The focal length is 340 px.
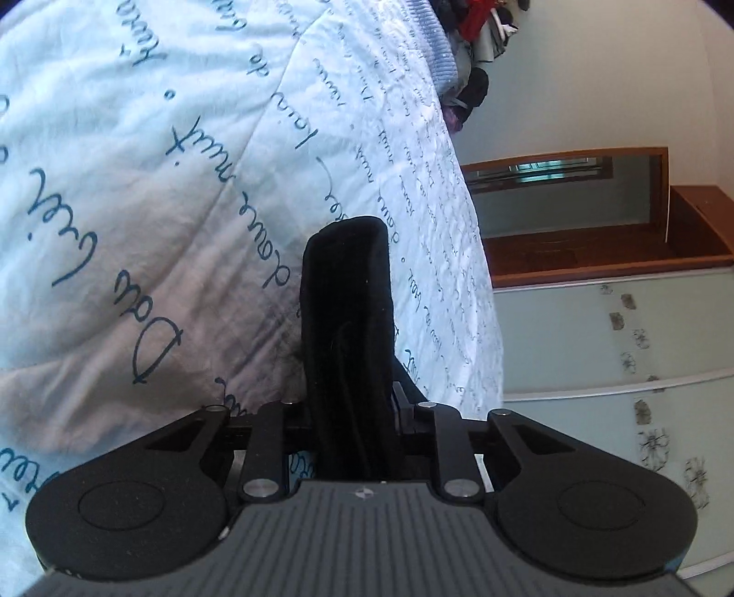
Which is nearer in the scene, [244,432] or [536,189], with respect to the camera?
[244,432]

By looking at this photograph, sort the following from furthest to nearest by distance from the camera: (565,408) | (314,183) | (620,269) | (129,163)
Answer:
(620,269), (565,408), (314,183), (129,163)

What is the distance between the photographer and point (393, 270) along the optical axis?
281 mm

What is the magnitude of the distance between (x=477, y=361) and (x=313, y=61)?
0.558 meters

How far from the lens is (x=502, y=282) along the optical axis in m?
1.787

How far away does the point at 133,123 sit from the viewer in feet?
0.282

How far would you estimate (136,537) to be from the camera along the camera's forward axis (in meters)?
0.040

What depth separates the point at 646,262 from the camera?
1.388m

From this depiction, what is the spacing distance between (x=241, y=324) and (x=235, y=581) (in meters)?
0.109

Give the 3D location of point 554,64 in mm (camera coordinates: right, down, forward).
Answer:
(1327, -1685, 1647)

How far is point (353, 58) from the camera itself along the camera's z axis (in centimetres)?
24.6

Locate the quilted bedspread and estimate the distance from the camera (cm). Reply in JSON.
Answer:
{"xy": [138, 184], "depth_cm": 9.1}

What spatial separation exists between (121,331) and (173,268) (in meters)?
0.030

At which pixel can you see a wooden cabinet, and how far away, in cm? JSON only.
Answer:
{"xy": [597, 248], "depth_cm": 188.0}

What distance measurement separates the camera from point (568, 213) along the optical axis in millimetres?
3611

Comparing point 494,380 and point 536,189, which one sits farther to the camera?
point 536,189

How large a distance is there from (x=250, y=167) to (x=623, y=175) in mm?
4446

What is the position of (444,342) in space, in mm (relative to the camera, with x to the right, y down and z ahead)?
(98, 42, 405)

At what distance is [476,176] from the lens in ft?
13.675

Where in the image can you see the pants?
[349,322]
